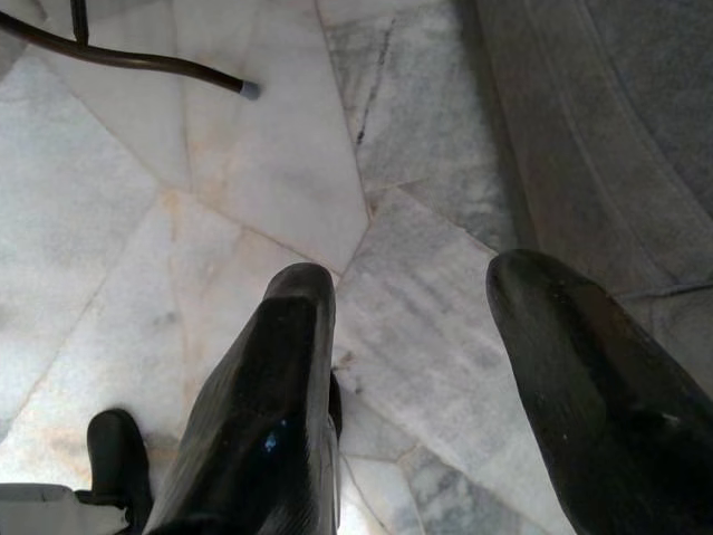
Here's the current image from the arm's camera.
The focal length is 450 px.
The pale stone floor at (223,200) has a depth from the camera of 70 cm.
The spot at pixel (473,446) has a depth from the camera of 65 cm.
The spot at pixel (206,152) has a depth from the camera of 72 cm.
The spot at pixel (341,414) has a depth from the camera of 65 cm.
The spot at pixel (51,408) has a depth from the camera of 65 cm.
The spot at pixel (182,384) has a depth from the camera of 66 cm.
